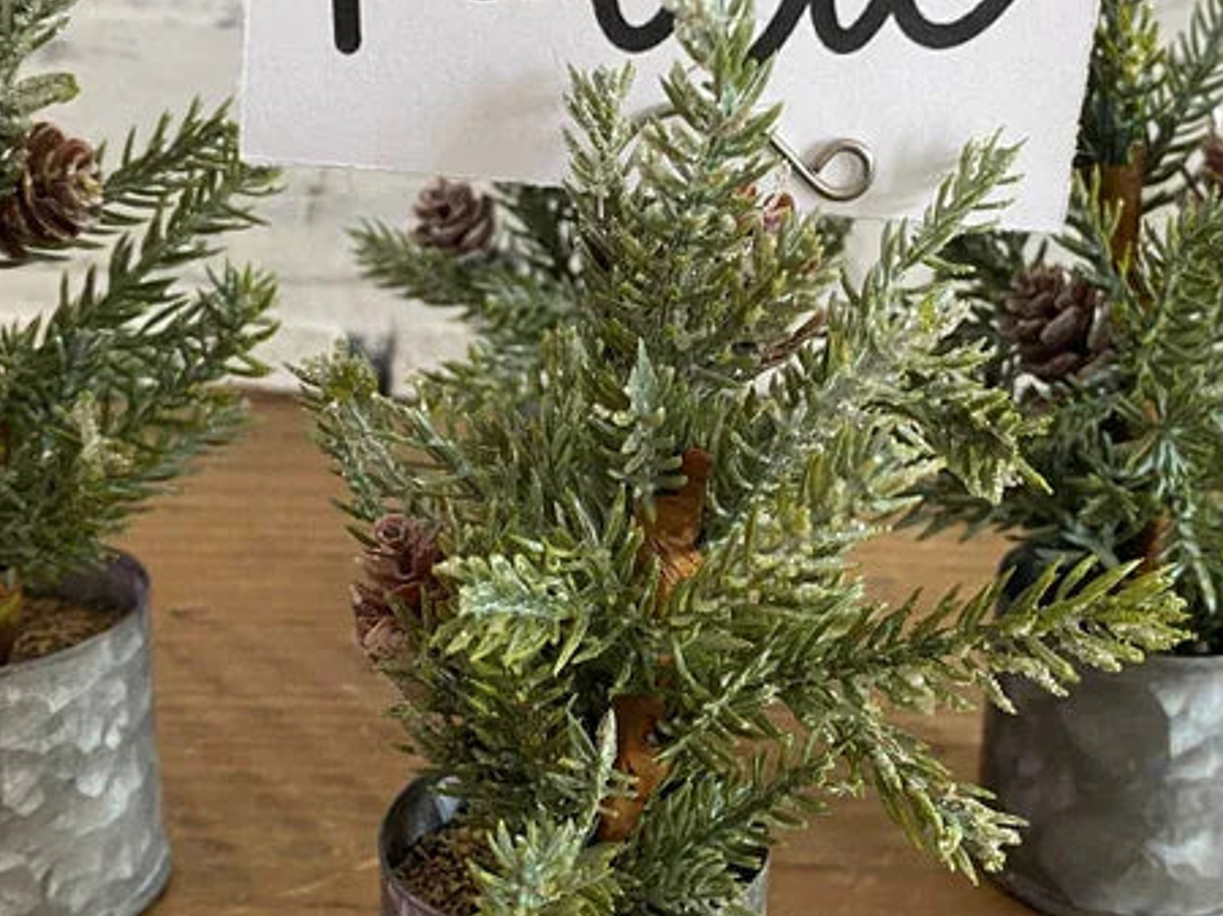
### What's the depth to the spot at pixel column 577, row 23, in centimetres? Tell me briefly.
Roughly 31.8 cm from the viewpoint.

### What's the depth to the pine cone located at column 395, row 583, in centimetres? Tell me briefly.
Roughly 31.2 cm from the viewpoint.

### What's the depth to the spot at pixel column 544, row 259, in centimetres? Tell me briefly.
Roughly 41.4 cm from the viewpoint.

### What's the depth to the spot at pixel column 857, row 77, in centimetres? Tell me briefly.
Roughly 32.3 cm from the viewpoint.

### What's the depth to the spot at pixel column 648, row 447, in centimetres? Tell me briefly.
Roughly 30.0 cm from the viewpoint.

